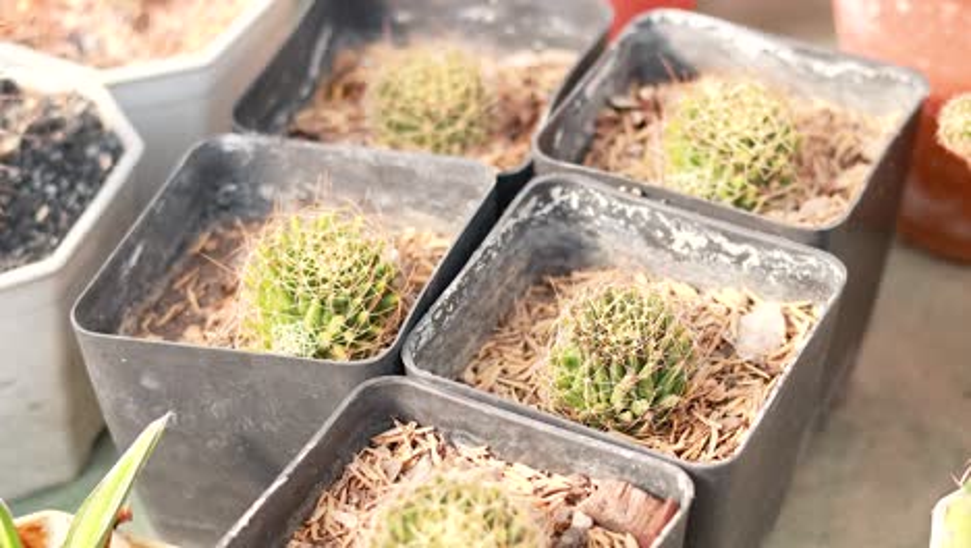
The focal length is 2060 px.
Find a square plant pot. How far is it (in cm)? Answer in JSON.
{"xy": [783, 69], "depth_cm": 57.4}
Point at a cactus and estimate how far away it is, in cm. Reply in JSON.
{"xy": [318, 287], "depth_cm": 48.4}
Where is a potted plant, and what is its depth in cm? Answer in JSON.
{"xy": [777, 144], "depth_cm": 52.8}
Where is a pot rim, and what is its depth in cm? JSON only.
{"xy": [667, 210], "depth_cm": 50.6}
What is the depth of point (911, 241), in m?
0.614
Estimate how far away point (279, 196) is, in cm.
54.9
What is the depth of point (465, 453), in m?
0.457
